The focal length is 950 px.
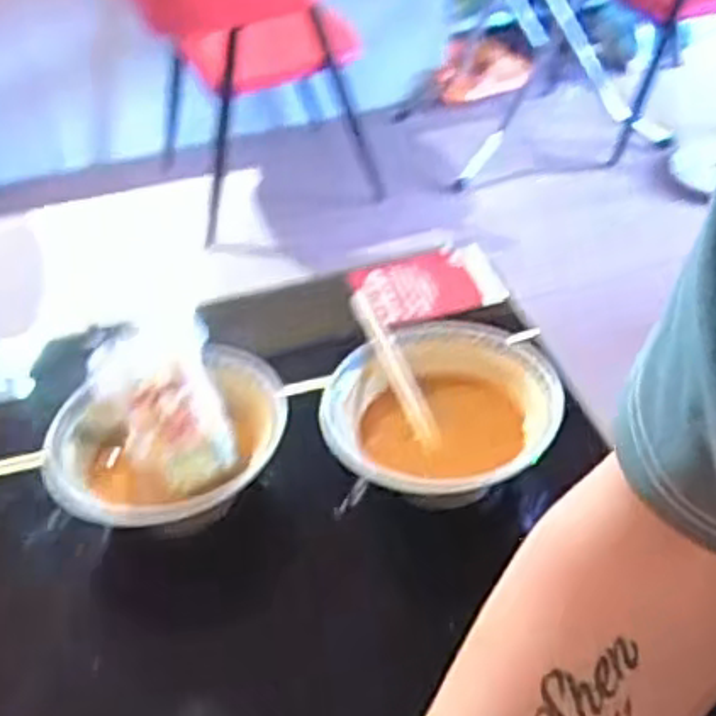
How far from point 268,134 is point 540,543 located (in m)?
2.49

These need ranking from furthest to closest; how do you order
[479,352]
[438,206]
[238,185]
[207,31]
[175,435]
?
[238,185], [438,206], [207,31], [479,352], [175,435]

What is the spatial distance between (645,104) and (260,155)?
110.5cm

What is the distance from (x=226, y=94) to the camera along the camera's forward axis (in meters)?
2.46

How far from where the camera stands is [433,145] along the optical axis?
277.4 centimetres

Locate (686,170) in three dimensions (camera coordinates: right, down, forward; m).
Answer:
(0.918, -0.524, 2.619)

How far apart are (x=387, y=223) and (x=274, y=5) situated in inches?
22.97

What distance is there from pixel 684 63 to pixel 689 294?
2571 mm

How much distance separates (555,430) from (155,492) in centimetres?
31.1

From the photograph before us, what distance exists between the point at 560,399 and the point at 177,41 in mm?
1742

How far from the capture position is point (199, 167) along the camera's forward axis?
2706 mm

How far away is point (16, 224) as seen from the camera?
8.098 feet

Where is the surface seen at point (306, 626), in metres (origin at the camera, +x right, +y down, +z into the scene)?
(-0.043, 0.223, 0.803)

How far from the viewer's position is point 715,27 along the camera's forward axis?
264.7 centimetres

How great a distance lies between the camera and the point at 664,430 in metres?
0.35

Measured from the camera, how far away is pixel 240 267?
261.4 cm

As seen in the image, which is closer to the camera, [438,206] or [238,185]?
[438,206]

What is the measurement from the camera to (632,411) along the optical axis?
370 millimetres

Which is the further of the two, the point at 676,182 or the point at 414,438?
the point at 676,182

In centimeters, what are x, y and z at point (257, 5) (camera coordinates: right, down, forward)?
(-22.8, -79.7, 213.4)

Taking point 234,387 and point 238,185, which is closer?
point 234,387

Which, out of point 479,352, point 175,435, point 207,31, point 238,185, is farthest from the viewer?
point 238,185

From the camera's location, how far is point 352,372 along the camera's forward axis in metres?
0.80
